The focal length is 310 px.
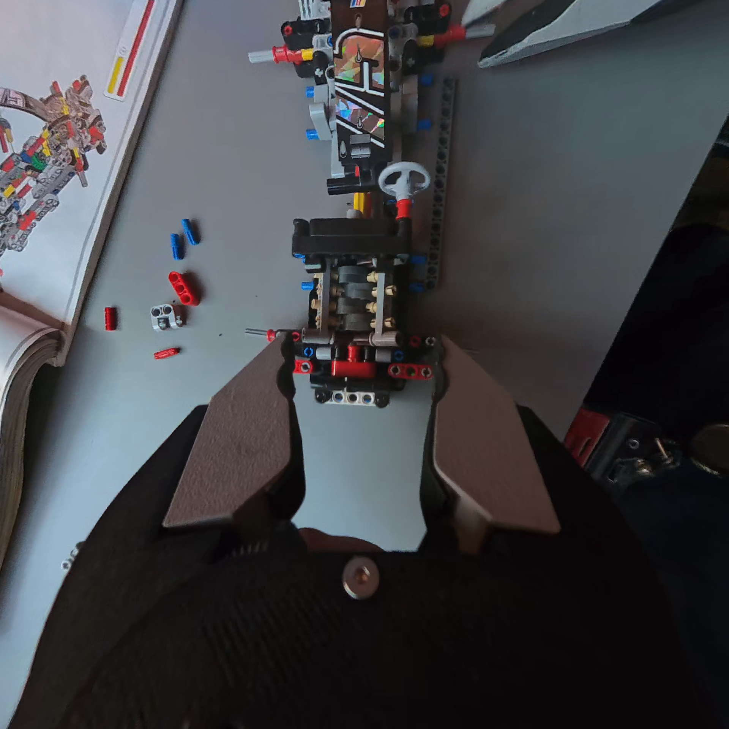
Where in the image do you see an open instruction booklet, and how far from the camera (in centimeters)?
[59, 158], 20.4 centimeters

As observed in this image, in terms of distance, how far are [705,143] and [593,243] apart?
0.241 ft

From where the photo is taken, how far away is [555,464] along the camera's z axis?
0.073m

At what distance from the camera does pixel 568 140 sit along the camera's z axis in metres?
0.171

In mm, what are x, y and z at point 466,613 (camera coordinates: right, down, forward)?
(15, 37, 46)

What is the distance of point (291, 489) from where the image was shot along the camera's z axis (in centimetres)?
7.3

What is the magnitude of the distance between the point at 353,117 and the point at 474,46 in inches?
4.25

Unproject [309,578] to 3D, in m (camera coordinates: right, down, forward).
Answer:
(-0.009, 0.035, 0.050)

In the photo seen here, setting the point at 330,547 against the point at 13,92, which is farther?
the point at 13,92

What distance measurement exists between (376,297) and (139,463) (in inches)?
7.72

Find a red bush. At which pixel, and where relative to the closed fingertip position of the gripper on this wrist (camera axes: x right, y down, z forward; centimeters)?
(110, 317), offset (-16.9, -1.6, 5.2)

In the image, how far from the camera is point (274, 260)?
19.3 centimetres

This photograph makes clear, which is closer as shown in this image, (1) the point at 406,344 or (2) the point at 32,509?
(1) the point at 406,344

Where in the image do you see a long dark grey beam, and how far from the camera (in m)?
[442, 177], 0.176 m

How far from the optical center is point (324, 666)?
4.1cm

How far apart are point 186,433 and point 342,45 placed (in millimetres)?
169

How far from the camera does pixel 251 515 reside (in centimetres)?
6.4

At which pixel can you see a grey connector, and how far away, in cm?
[165, 316], 19.6 cm

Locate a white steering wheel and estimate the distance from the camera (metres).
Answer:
(403, 179), 0.132 metres

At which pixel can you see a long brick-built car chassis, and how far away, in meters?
[355, 300], 0.154 meters

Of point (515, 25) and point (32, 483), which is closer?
point (515, 25)

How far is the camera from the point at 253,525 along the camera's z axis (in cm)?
6.5

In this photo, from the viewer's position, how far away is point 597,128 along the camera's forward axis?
0.169 m
